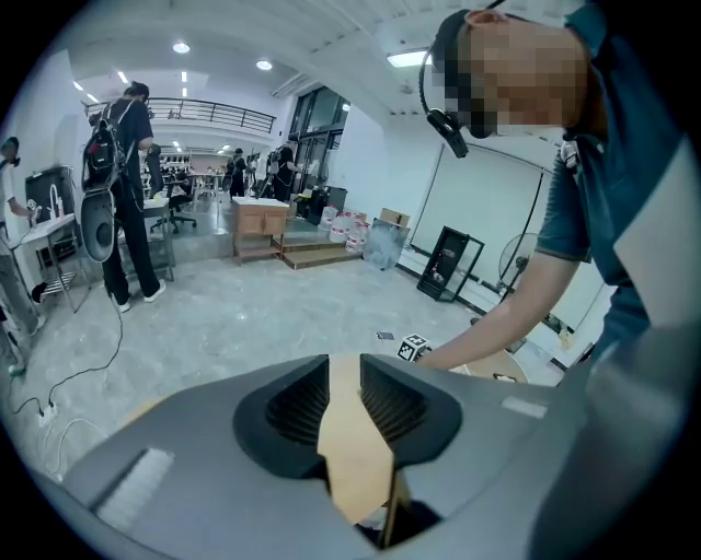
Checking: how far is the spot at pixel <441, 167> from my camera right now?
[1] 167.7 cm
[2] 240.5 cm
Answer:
2
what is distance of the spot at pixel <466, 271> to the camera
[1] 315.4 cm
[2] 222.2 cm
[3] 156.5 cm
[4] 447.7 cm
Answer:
2
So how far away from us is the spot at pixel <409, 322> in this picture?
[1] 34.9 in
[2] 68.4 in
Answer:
2
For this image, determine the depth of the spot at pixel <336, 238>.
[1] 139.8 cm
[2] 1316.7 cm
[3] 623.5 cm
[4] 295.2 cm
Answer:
4
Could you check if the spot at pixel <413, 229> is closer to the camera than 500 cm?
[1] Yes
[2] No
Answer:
1
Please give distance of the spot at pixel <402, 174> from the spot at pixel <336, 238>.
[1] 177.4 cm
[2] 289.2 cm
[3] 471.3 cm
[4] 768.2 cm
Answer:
1
